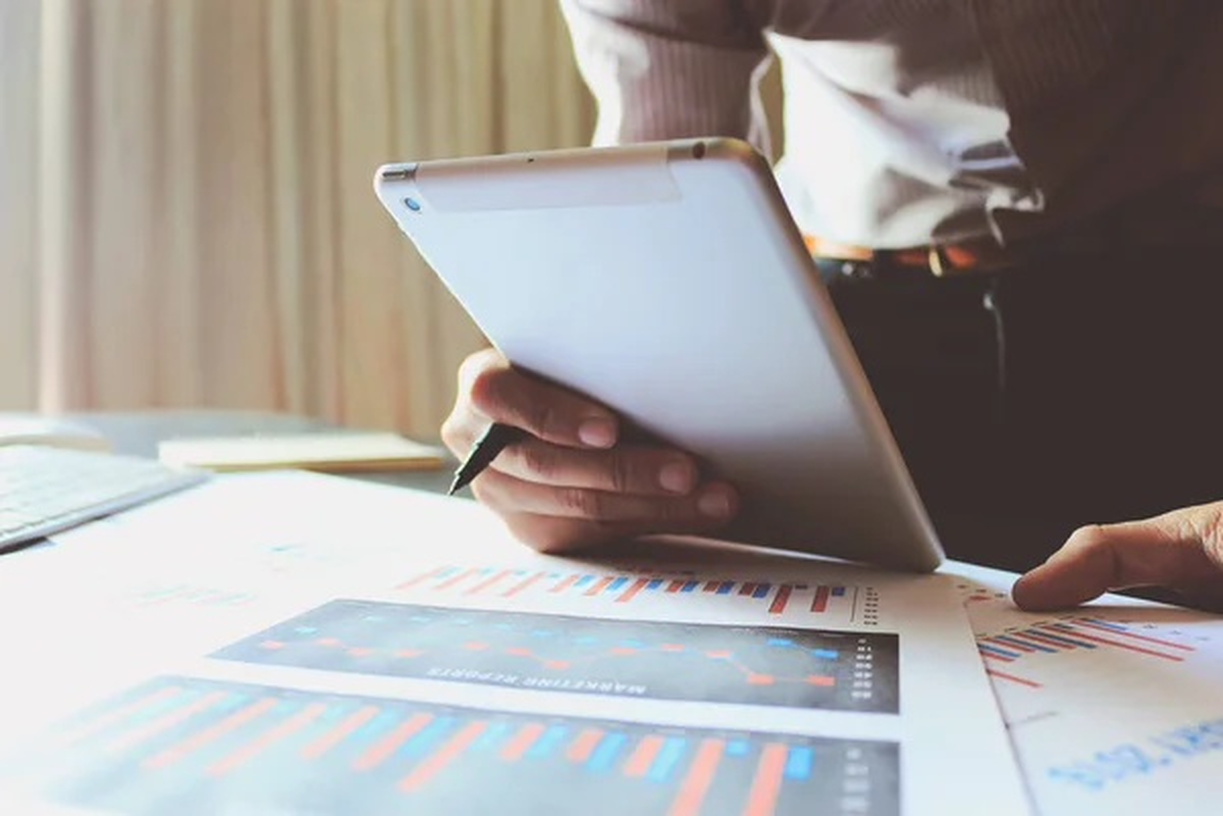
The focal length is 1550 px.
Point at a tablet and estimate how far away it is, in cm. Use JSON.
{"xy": [677, 323], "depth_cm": 48.4}
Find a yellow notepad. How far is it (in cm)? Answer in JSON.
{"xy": [302, 451], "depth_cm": 88.3}
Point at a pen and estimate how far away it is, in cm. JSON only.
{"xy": [484, 453], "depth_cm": 56.6}
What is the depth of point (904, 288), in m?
0.810
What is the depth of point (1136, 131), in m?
0.729
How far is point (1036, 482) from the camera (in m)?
0.767
